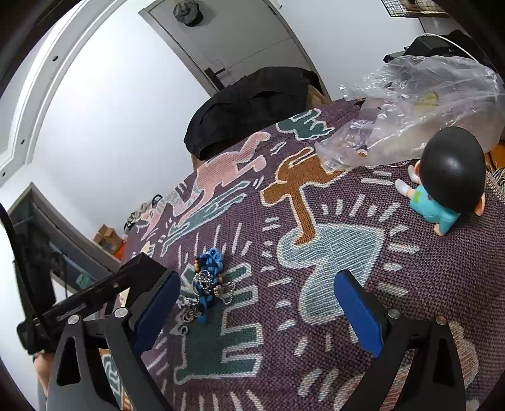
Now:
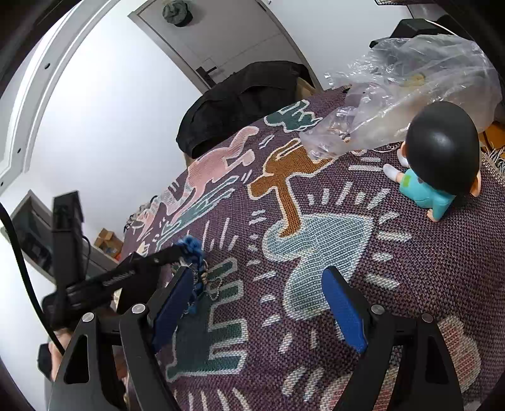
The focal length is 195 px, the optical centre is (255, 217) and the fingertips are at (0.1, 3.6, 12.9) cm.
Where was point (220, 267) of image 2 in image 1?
[233, 272]
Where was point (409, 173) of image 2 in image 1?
[419, 190]
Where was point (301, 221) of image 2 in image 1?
[315, 230]
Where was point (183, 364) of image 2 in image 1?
[194, 367]
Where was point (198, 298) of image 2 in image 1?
[208, 302]
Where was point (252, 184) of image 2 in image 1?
[265, 191]
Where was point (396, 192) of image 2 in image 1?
[406, 207]
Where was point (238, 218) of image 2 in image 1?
[251, 224]
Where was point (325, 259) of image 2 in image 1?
[339, 267]
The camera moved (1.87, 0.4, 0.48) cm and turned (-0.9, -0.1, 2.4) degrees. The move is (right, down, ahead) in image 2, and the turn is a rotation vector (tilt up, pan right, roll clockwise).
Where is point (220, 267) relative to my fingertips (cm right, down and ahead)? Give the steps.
In image 1: (233, 272)
Lens distortion: small
Without the rotation = (233, 272) rotated by (0.9, 0.1, -2.4) degrees = (236, 270)
Parallax in x = 236 - 220 = 16 px
Pixels from centre = 236 - 255 = -19 px
Depth = (focal length × move right - pixels from centre × move ahead) / parallax = (195 × 1.87 - (-19) × 0.48) / 16 = (364.65 - (-9.12)) / 16 = 373.77 / 16 = 23.4 cm
Right of the camera ≈ -4.4 cm
Down from the camera ≈ 6.2 cm
Offset = (right, down, depth) - fingertips = (-4.4, 6.2, 23.4) - (0.1, 3.6, 12.9) = (-4.5, 2.6, 10.5) cm
Between the fingers? no
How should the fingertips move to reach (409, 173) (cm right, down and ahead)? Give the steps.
In image 1: (419, 190)
Lens distortion: too large to triangulate
Depth by eye ≈ 12.4 cm
Right of the camera ≈ 13.1 cm
Down from the camera ≈ -3.7 cm
Offset = (right, down, depth) - fingertips = (13.1, -3.7, 12.4) - (0.1, 3.6, 12.9) = (13.0, -7.3, -0.5) cm
Between the fingers? no
